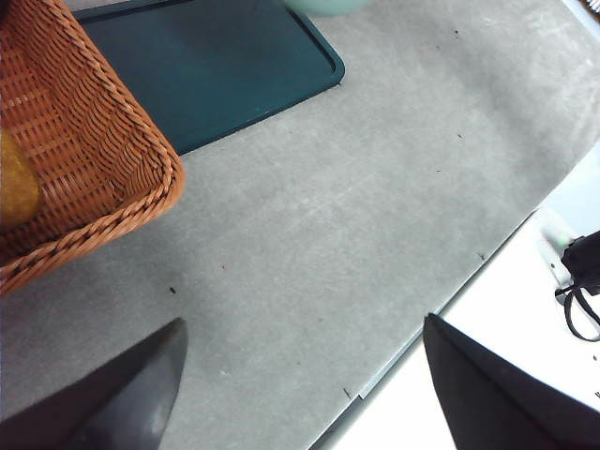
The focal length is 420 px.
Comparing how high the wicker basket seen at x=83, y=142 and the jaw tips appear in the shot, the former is higher.
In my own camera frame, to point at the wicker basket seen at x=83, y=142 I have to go up.
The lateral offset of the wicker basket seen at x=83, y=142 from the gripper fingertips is 173 millimeters to the left.
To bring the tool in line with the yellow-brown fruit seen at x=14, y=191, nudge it left.
